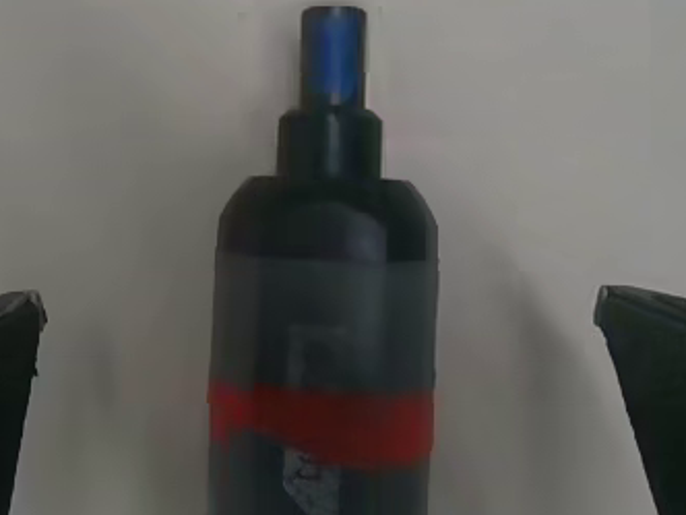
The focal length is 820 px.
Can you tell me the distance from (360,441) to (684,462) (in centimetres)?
4.9

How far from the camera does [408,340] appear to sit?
0.415 ft

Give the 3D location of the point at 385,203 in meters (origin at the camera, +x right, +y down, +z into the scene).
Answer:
(0.006, -0.008, 0.126)

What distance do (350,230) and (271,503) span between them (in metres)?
0.043

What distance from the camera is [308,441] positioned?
122 millimetres

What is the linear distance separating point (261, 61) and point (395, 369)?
0.212 ft

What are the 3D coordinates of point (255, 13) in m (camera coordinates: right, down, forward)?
(-0.017, -0.046, 0.152)

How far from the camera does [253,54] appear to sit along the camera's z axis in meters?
0.152

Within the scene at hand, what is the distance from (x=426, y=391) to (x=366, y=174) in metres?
0.036

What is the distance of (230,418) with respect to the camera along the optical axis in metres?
0.128

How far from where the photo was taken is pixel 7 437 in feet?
0.280

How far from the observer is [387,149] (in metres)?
0.153

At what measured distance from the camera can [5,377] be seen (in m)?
0.086

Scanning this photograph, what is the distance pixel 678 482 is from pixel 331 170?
6.7cm

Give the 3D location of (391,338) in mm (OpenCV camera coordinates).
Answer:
(7, 12, 124)

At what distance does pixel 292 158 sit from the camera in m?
0.132

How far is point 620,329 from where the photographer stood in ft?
0.336
